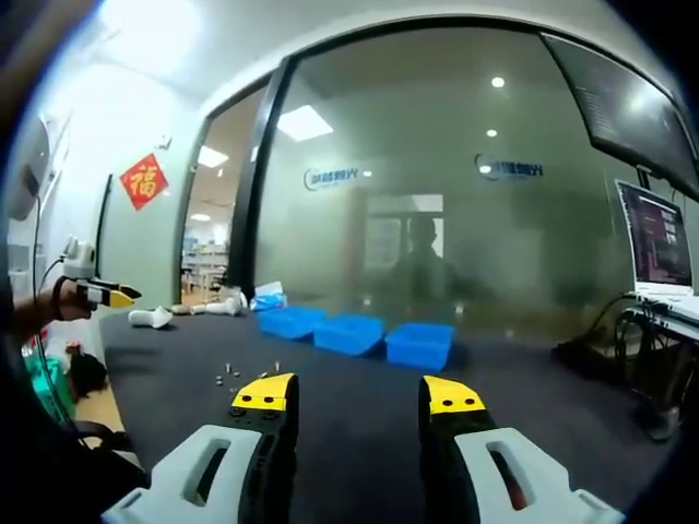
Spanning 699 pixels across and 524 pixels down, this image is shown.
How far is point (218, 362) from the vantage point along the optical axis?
0.32 meters

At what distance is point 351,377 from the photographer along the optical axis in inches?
13.57

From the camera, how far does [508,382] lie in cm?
28.9

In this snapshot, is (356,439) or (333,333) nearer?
(356,439)

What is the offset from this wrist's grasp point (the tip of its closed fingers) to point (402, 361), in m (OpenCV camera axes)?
(0.065, 0.117, 0.273)

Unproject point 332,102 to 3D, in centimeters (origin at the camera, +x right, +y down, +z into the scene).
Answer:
(-13.0, -75.8, 84.4)

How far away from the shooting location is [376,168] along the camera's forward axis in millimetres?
750

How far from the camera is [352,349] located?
446 millimetres

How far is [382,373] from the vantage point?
0.36m

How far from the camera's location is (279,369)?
0.34m

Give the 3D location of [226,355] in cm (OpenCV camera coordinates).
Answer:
(-25.2, 16.2, 36.0)

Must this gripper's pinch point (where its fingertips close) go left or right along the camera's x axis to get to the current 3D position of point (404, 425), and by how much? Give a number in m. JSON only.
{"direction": "right", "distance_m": 0.038}

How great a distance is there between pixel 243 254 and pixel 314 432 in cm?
94.4

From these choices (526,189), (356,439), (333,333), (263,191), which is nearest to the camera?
(356,439)

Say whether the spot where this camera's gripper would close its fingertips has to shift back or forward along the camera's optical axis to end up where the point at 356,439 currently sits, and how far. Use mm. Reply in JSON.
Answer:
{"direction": "forward", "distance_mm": 61}

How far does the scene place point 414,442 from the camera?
0.18m

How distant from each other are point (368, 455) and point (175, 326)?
56.2cm

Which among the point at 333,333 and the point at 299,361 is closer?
the point at 299,361

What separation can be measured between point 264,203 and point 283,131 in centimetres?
38.7

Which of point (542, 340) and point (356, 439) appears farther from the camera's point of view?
point (542, 340)

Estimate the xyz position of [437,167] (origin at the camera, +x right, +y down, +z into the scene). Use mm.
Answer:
(244, -326, 664)

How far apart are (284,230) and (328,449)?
0.86m

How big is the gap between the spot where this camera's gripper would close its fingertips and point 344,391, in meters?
0.21

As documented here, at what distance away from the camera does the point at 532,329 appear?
0.53 meters

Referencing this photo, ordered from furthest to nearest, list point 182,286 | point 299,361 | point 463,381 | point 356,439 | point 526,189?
point 182,286
point 526,189
point 299,361
point 463,381
point 356,439

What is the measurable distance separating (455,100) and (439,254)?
579mm

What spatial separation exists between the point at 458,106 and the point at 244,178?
1.01 m
